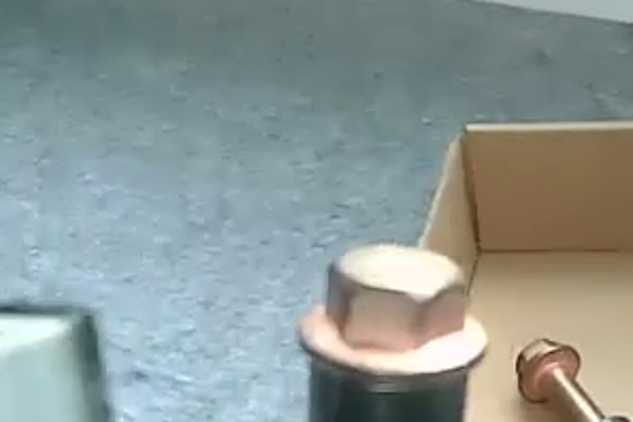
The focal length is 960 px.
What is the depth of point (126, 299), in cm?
36.2
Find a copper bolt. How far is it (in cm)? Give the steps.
Pixel: (548, 363)
Opposite edges: (536, 342), (569, 421)
Size in the image = √((569 − 536)² + (421 − 342)²) = 86 px
Real size ≈ 2.5 cm
Depth = focal length × real size / size in the image = 960 × 2.5 / 86 = 27.9 cm
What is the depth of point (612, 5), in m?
0.49
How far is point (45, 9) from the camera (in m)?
0.60
